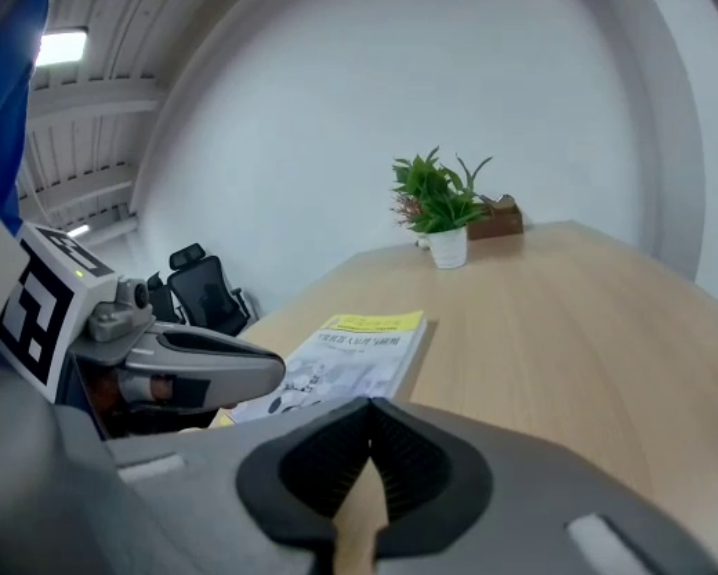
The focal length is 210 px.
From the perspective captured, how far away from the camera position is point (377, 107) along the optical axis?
2.432ft

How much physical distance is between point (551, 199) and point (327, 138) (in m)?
1.03

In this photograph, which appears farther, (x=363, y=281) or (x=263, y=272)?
(x=263, y=272)

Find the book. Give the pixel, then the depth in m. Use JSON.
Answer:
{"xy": [351, 350], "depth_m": 0.282}

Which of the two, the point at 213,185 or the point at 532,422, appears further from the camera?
the point at 213,185

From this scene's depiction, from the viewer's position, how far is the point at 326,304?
0.52 m

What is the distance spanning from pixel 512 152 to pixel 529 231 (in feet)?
1.06

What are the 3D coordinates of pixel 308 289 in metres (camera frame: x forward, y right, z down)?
(0.703, -0.173, 0.007)

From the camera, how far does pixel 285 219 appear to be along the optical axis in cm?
121.7

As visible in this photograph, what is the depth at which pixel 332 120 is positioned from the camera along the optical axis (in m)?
0.85

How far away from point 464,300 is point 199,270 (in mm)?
2112

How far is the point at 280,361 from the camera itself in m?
0.15

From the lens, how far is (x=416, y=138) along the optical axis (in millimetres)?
743

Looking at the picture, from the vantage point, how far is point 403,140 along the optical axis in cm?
76.6

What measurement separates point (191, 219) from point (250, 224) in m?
0.98

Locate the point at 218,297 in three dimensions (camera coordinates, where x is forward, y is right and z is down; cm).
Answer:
(175.0, -130.6, 9.0)

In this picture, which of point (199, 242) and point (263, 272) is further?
point (199, 242)

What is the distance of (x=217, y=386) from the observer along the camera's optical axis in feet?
0.35
